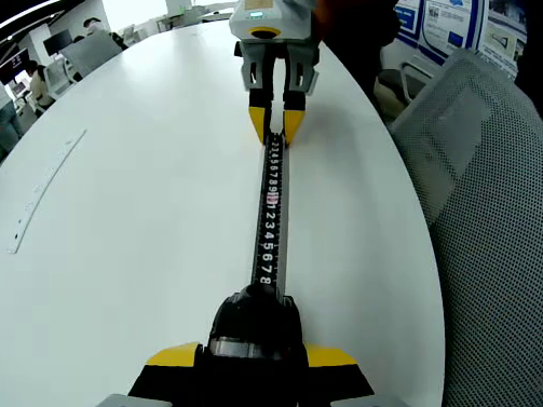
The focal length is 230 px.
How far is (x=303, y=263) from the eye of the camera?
191 millimetres

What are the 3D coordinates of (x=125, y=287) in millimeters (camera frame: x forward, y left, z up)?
(174, 138, -76)

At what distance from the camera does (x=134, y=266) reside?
188 mm

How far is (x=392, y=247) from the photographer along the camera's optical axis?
19.9 centimetres

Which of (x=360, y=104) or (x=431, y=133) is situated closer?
(x=431, y=133)

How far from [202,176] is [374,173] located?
0.667 feet

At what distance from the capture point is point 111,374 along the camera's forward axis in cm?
12.1

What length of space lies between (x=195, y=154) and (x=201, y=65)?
1.327 ft

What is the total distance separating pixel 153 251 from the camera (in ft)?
0.648

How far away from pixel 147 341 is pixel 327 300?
0.157m

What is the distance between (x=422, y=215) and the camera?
0.223 m

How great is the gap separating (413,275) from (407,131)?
22.2cm

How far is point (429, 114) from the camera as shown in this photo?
25.2cm

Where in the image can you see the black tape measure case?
(252,382)

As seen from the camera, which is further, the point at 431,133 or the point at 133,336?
the point at 431,133

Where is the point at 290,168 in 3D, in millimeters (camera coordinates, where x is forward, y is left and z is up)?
(259, -22, 40)

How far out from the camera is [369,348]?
0.145 meters

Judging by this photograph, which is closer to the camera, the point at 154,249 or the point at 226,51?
the point at 154,249

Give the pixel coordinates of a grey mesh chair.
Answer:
(502, 229)
